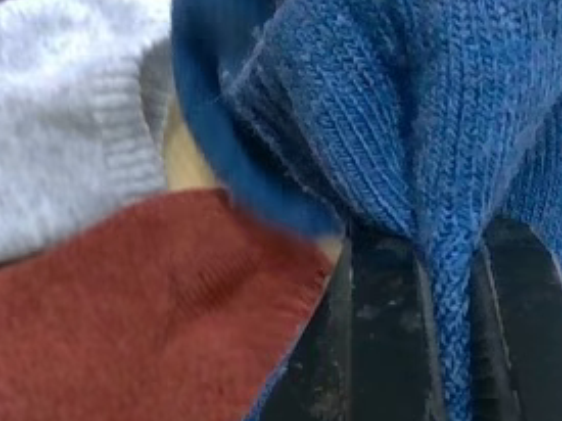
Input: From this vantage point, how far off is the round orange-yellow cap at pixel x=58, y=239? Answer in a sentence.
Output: I can't tell, because I don't see any round orange-yellow cap.
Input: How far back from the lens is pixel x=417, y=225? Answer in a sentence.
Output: Relative to the camera, pixel x=417, y=225 sits at a depth of 8.3 cm.
